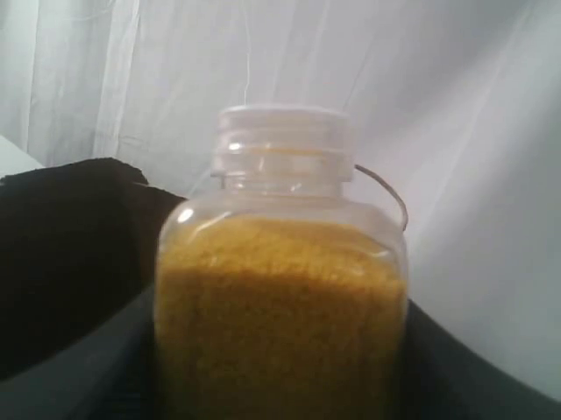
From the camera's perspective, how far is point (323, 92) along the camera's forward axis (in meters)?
0.557

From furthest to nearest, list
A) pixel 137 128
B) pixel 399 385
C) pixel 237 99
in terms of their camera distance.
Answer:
pixel 137 128 → pixel 237 99 → pixel 399 385

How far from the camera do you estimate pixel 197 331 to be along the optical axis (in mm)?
81

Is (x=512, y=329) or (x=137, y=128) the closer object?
(x=512, y=329)

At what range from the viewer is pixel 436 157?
19.48 inches

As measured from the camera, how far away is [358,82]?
0.531 meters

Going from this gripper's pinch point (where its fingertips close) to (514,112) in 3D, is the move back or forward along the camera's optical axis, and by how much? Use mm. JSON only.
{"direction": "forward", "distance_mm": 326}

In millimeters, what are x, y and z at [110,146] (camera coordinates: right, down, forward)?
(-305, -81, 786)

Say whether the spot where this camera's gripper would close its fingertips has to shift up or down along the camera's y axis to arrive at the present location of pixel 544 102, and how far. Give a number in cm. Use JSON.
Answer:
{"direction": "up", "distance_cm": 11.9}

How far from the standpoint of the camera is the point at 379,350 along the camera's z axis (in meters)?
0.084

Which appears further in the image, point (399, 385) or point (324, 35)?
point (324, 35)

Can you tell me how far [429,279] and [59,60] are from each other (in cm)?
76.6

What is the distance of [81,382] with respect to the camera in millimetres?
66

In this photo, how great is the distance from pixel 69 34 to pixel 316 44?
51.4 centimetres

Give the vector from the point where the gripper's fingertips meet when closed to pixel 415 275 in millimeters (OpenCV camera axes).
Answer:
(165, 70, 406)

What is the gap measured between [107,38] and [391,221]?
1.890 feet

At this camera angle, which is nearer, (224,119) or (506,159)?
(506,159)

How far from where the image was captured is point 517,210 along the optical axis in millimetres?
457

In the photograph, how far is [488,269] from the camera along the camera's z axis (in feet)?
1.579

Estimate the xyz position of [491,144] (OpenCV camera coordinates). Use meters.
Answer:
(0.225, -0.049, 0.462)

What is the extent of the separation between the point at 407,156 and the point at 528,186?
0.128 metres

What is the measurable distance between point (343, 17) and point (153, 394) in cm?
52.3

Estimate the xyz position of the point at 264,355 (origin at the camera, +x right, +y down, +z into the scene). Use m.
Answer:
(-0.003, 0.030, 0.080)

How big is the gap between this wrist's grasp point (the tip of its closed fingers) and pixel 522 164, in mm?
418

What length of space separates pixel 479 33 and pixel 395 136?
13.6cm

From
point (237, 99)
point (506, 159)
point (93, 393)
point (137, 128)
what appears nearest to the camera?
point (93, 393)

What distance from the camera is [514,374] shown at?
19.16 inches
